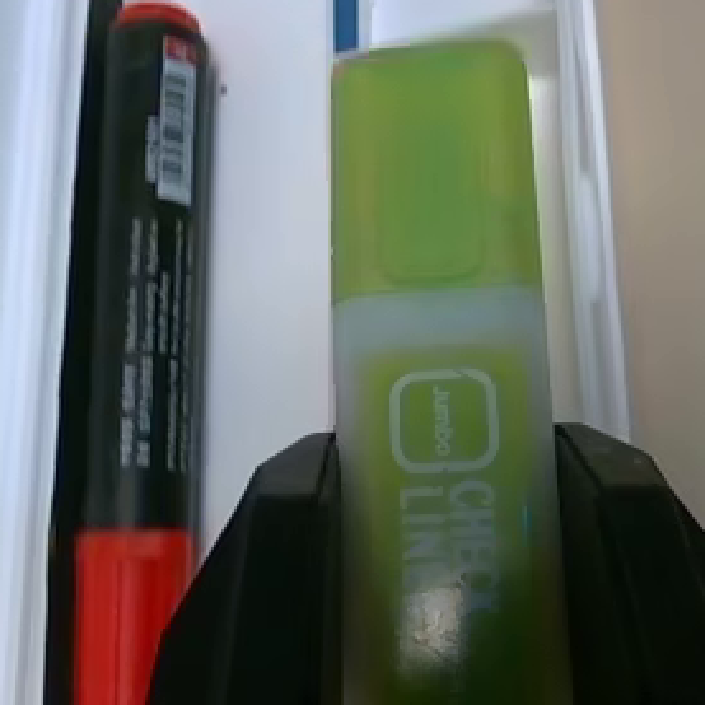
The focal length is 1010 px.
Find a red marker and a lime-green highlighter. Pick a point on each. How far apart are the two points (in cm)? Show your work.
Red marker: at (133, 545), depth ~ 14.6 cm
Lime-green highlighter: at (451, 540), depth ~ 10.5 cm
Offset in the image plane ~ 4.3 cm
Depth offset = 14.6 - 10.5 = 4.1 cm
Total distance = sqrt(offset in the image plane**2 + depth offset**2) = sqrt(4.3**2 + 4.1**2) = 5.9 cm
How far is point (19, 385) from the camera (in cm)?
16.3
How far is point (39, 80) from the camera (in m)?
0.176
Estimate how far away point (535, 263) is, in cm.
11.5
